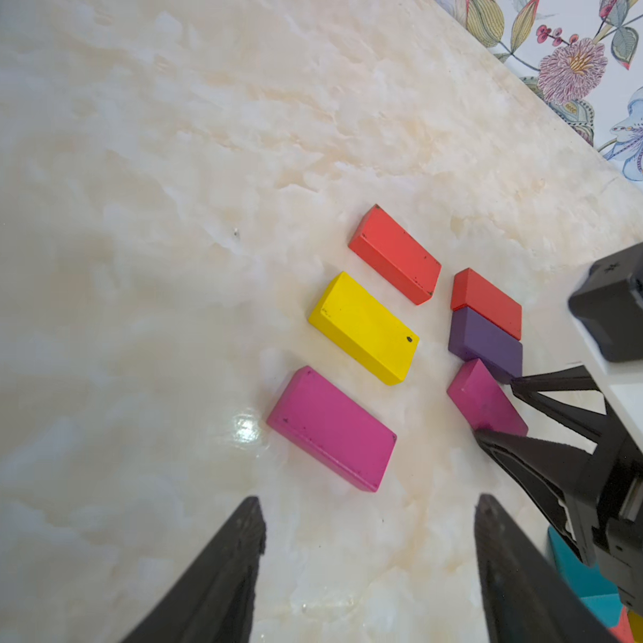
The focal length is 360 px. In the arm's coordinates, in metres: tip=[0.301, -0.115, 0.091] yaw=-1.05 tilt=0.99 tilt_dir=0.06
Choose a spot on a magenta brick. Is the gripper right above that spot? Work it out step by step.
Magenta brick: pixel (314, 416)
Spot straight below the gripper: (269, 498)
Error right in the image ≈ 0.012 m
Error up in the image ≈ 0.031 m
Image right, in the arm's axes = (cos(yaw), sin(yaw)) = (cos(-1.05), sin(-1.05)) = (0.498, -0.867)
Image up, in the arm's axes = (-sin(yaw), cos(yaw)) = (0.867, 0.498)
Move = error right · image right + error up · image up = 0.012 · (0.498, -0.867) + 0.031 · (0.867, 0.498) = (0.033, 0.005) m
New position = tip + move = (0.301, -0.115) + (0.033, 0.005) = (0.334, -0.110) m
Distance to move = √(0.033² + 0.005²) = 0.033 m
Lined up (within 0.02 m)? 0.033 ≥ 0.02, so no
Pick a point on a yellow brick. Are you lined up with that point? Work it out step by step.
Yellow brick: pixel (350, 315)
Spot straight below the gripper: (269, 498)
Error right in the image ≈ 0.031 m
Error up in the image ≈ 0.082 m
Image right, in the arm's axes = (cos(yaw), sin(yaw)) = (cos(-1.05), sin(-1.05)) = (0.498, -0.867)
Image up, in the arm's axes = (-sin(yaw), cos(yaw)) = (0.867, 0.498)
Move = error right · image right + error up · image up = 0.031 · (0.498, -0.867) + 0.082 · (0.867, 0.498) = (0.087, 0.014) m
New position = tip + move = (0.301, -0.115) + (0.087, 0.014) = (0.388, -0.101) m
Distance to move = √(0.087² + 0.014²) = 0.088 m
Lined up (within 0.02 m)? 0.088 ≥ 0.02, so no
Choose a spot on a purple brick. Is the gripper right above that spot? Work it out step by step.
Purple brick: pixel (478, 340)
Spot straight below the gripper: (269, 498)
Error right in the image ≈ 0.129 m
Error up in the image ≈ 0.085 m
Image right, in the arm's axes = (cos(yaw), sin(yaw)) = (cos(-1.05), sin(-1.05)) = (0.498, -0.867)
Image up, in the arm's axes = (-sin(yaw), cos(yaw)) = (0.867, 0.498)
Move = error right · image right + error up · image up = 0.129 · (0.498, -0.867) + 0.085 · (0.867, 0.498) = (0.138, -0.070) m
New position = tip + move = (0.301, -0.115) + (0.138, -0.070) = (0.439, -0.185) m
Distance to move = √(0.138² + (-0.070)²) = 0.155 m
Lined up (within 0.02 m)? 0.155 ≥ 0.02, so no
